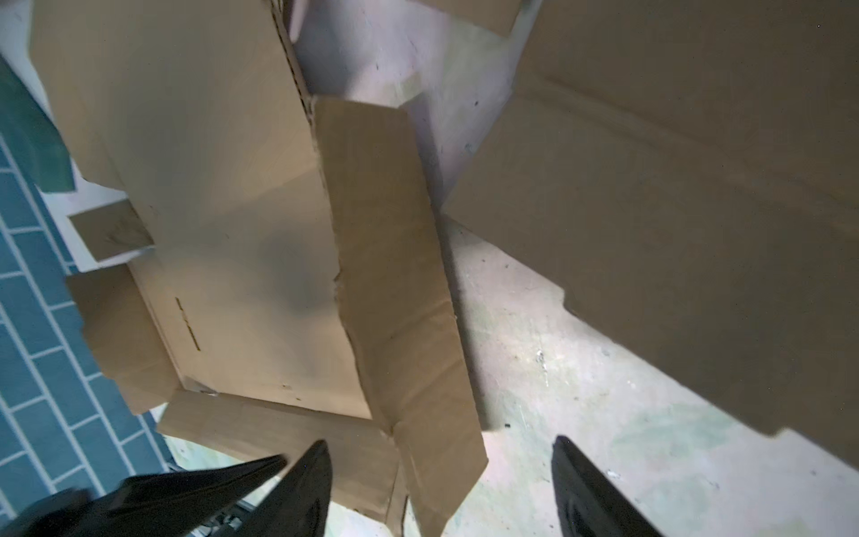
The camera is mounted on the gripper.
> Would the box located at x=284, y=300 be cut away before the middle if you cropped the photo bit by bit from its left side?
Yes
> Sharing only one half of the picture, left or right, which half would mostly show the cardboard located at x=660, y=172?
Right
